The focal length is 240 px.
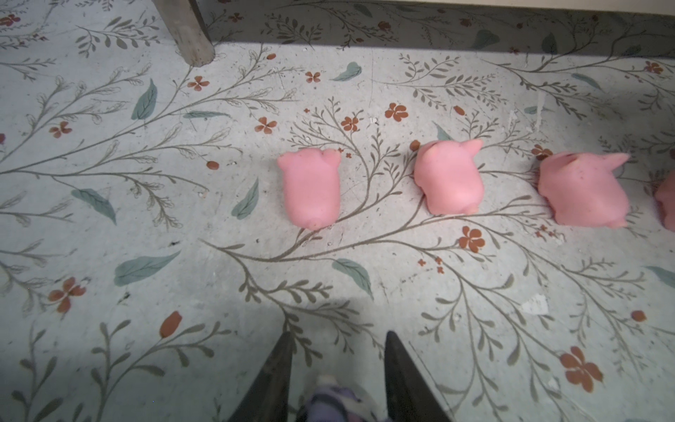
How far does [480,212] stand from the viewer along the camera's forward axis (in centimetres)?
14.6

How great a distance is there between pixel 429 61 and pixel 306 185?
0.517 feet

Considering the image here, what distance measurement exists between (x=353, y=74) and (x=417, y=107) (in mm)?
55

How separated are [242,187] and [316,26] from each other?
0.502 feet

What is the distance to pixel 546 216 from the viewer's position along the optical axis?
147 mm

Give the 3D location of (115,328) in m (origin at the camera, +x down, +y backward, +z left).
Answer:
(0.052, -0.112, 0.105)

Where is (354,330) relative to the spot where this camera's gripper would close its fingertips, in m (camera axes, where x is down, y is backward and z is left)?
(0.004, -0.023, -0.009)

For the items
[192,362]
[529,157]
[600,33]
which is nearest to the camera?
[192,362]

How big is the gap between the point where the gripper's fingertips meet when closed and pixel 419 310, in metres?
0.051

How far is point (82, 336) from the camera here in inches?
4.34

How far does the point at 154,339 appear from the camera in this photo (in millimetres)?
111

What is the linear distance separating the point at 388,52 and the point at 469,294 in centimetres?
18.1

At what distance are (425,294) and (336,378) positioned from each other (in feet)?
0.191

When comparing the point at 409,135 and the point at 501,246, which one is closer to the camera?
the point at 501,246

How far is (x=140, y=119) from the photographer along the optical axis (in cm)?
15.8

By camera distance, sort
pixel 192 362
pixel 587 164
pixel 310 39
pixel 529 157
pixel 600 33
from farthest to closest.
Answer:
pixel 600 33 → pixel 310 39 → pixel 529 157 → pixel 587 164 → pixel 192 362

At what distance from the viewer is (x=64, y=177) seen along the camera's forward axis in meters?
0.139

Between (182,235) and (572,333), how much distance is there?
212 millimetres

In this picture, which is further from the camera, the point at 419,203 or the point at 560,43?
the point at 560,43

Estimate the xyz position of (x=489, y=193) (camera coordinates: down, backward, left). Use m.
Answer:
(-0.011, -0.151, -0.097)

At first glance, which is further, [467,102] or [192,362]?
[467,102]

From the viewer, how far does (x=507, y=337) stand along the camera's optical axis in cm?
12.0

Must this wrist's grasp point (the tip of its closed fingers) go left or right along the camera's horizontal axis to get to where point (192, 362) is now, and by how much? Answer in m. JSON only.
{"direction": "left", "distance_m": 0.066}

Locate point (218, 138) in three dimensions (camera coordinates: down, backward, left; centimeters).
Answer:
(-4.5, -15.6, 7.8)

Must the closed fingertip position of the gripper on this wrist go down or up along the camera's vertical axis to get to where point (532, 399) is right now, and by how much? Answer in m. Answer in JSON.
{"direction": "down", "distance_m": 0.031}

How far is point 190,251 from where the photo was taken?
5.02 inches

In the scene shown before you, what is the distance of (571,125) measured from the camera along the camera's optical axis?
17.7cm
